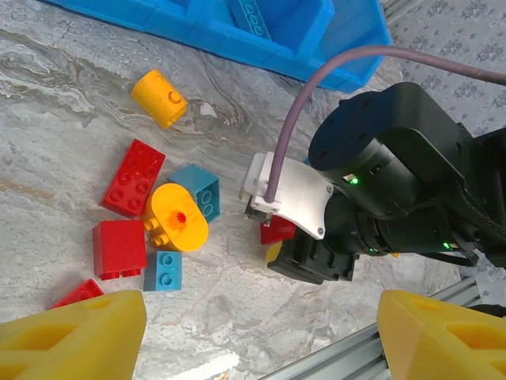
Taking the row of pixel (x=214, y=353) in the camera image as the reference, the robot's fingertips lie above it.
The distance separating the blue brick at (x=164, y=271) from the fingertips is 18 centimetres.
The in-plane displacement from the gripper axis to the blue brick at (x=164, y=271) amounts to 8 centimetres to the left and 10 centimetres down.
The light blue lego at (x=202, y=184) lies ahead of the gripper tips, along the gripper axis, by 19 centimetres.
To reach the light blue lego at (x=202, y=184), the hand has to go left.
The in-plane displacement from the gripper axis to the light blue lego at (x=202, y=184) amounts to 5 centimetres to the left and 5 centimetres down.
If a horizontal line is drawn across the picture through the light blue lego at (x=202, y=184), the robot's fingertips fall below it.
